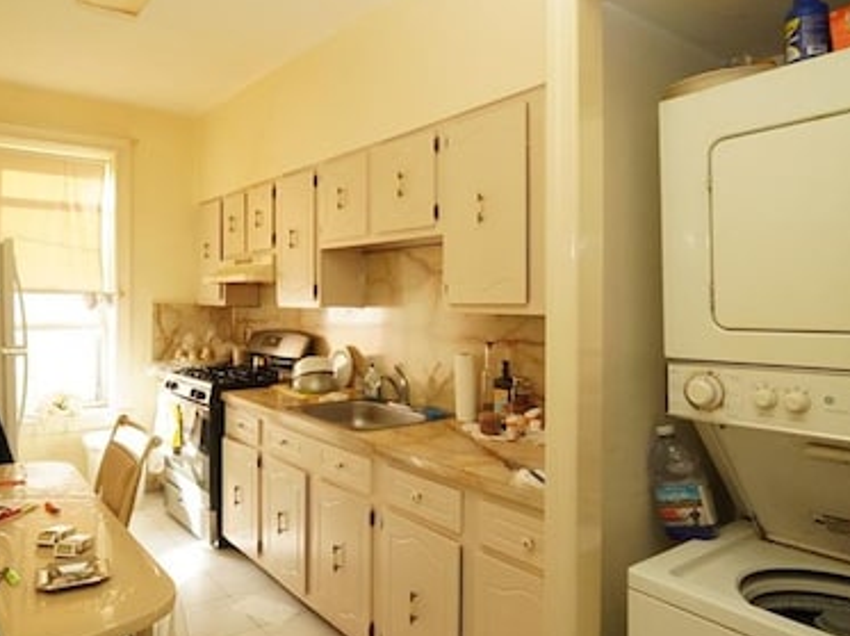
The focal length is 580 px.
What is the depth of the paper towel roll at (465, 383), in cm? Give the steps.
Opposite edges: (465, 351), (465, 423)
Physical size ≈ 29.2 cm
Apparent size = 423 - 351 = 72 px
Depth = focal length × physical size / apparent size = 580 × 29.2 / 72 = 235.2 cm
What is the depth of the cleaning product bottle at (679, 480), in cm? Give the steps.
Opposite edges: (666, 422), (691, 539)
Physical size ≈ 25.2 cm
Apparent size = √((691 - 666)² + (539 - 422)²) = 120 px
Depth = focal length × physical size / apparent size = 580 × 25.2 / 120 = 121.8 cm
